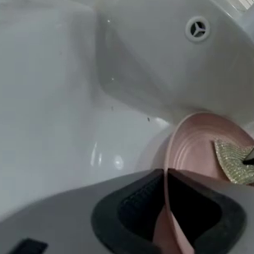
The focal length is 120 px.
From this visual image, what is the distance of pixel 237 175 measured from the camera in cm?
12.6

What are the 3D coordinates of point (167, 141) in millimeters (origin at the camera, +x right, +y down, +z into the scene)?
(49, 18, 149)

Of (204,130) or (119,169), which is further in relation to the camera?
(204,130)

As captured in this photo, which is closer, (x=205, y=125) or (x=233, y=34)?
(x=233, y=34)

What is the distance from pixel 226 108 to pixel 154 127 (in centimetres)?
13.1

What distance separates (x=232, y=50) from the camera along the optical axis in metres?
0.090

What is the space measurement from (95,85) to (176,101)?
0.104m

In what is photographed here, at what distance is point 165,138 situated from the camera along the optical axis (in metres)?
0.151

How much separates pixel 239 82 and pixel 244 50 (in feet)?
0.163

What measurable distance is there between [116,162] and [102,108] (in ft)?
0.184

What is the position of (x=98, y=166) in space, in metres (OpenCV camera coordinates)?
(-0.027, 0.036, 0.116)

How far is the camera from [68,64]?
85 millimetres

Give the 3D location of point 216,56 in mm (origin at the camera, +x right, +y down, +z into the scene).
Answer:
(99, -80, 100)

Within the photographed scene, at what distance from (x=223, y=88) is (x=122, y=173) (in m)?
0.168

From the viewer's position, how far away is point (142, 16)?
0.278 feet

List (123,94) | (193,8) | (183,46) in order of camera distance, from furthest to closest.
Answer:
1. (123,94)
2. (183,46)
3. (193,8)

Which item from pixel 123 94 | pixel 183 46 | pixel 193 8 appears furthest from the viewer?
pixel 123 94

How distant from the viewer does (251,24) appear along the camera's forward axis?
7.1cm

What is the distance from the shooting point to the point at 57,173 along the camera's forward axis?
0.094 metres

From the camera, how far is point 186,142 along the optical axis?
0.481 ft

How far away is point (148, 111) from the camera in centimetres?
15.4

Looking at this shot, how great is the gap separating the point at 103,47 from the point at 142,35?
40 mm

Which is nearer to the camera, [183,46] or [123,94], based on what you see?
[183,46]
